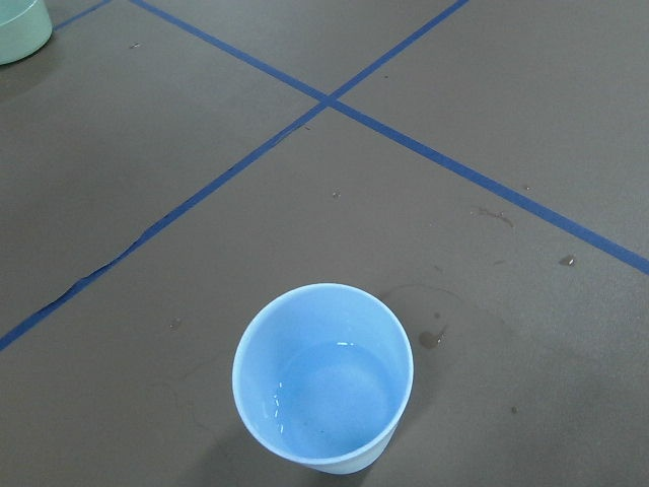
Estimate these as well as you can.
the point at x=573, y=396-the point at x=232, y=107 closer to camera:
the point at x=573, y=396
